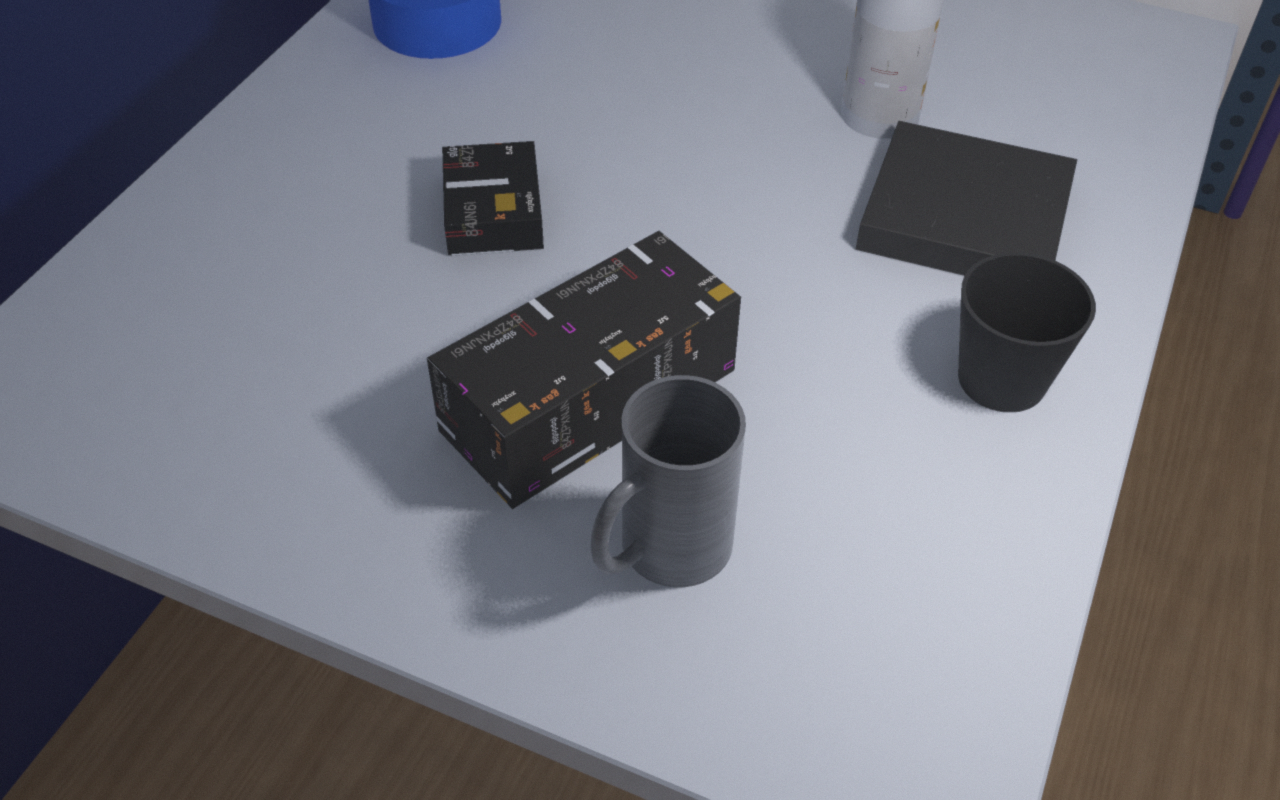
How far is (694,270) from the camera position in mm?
861

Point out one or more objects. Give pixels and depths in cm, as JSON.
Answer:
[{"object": "mug", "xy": [670, 499], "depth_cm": 72.1}]

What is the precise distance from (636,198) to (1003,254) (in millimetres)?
289

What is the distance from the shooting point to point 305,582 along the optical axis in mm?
785

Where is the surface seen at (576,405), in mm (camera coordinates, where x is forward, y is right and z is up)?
(797, -38, -3)

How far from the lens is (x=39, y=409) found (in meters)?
0.872

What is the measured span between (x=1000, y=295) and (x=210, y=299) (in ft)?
1.791

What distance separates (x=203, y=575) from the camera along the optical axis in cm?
78.8

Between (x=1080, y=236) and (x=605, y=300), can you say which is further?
(x=1080, y=236)

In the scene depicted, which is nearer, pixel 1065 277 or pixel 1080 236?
pixel 1065 277

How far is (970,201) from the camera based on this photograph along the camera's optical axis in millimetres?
978

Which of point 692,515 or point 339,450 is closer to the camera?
point 692,515

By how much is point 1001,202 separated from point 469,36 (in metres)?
0.468

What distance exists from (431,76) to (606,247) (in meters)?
0.259

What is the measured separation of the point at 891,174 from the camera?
3.272ft

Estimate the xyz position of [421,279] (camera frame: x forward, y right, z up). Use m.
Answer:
(0.956, -0.157, 0.087)

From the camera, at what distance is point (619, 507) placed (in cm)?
71.1

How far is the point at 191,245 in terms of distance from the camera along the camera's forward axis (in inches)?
38.47
